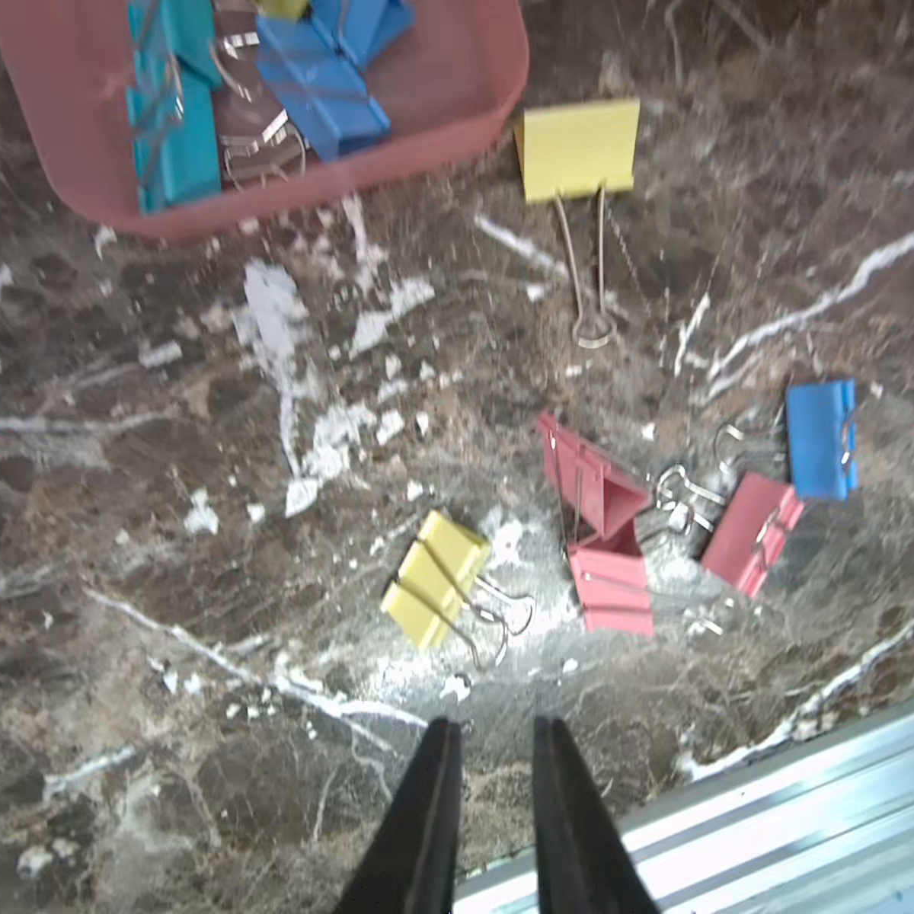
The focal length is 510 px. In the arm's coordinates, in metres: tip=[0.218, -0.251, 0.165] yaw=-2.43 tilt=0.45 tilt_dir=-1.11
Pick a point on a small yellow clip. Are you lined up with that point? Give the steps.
Small yellow clip: pixel (435, 576)
Where the gripper would land: (461, 560)
Offset right in the image: about -0.012 m
Offset up in the image: about -0.007 m
Image right, in the arm's axes = (cos(yaw), sin(yaw)) = (cos(-2.43), sin(-2.43)) = (-0.757, -0.653)
Image up, in the arm's axes = (-sin(yaw), cos(yaw)) = (0.653, -0.757)
Move = offset right * image right + offset up * image up = -0.012 * (-0.757, -0.653) + (-0.007) * (0.653, -0.757) = (0.005, 0.013) m
New position = tip + move = (0.218, -0.251) + (0.005, 0.013) = (0.223, -0.238) m
Distance to move = sqrt(0.005^2 + 0.013^2) = 0.014 m
Lined up (within 0.02 m)? 0.014 < 0.02, so yes
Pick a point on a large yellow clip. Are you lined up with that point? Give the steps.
Large yellow clip: pixel (580, 149)
Where the gripper would land: (461, 560)
Offset right in the image: about 0.053 m
Offset up in the image: about 0.171 m
Image right, in the arm's axes = (cos(yaw), sin(yaw)) = (cos(-2.43), sin(-2.43)) = (-0.757, -0.653)
Image up, in the arm's axes = (-sin(yaw), cos(yaw)) = (0.653, -0.757)
Move = offset right * image right + offset up * image up = 0.053 * (-0.757, -0.653) + 0.171 * (0.653, -0.757) = (0.072, -0.164) m
New position = tip + move = (0.218, -0.251) + (0.072, -0.164) = (0.290, -0.415) m
Distance to move = sqrt(0.072^2 + (-0.164)^2) = 0.179 m
Lined up (within 0.02 m)? 0.179 >= 0.02, so no
